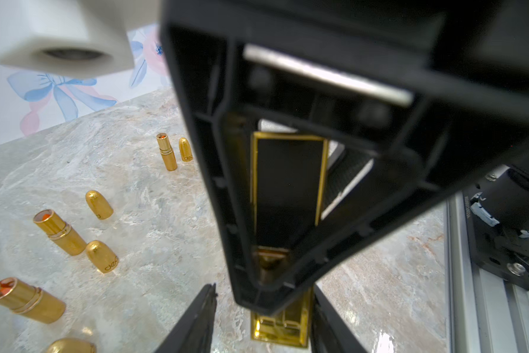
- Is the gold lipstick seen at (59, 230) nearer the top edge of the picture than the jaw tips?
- yes
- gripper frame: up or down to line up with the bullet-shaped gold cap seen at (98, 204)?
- down
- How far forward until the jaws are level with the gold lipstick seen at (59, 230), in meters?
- 0.102 m
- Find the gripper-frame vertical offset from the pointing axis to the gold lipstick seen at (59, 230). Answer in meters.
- down 0.053 m
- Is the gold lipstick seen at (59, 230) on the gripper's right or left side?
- left
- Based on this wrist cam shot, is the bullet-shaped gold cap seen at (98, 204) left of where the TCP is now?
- yes
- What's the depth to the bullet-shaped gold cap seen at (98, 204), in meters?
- 0.258 m
